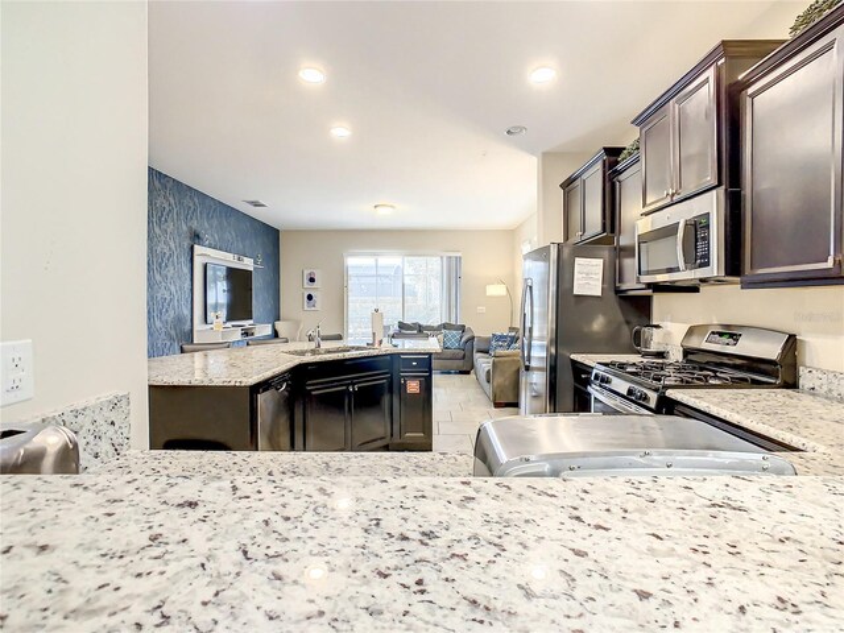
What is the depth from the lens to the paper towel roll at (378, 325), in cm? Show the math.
Edge pixels: (377, 308), (377, 347)
Physical size across the view ≈ 35.6 cm
Apparent size = 347 − 308 = 39 px
Focal length ≈ 430 px
Depth = focal length × physical size ÷ apparent size = 430 × 35.6 ÷ 39 = 392.5 cm
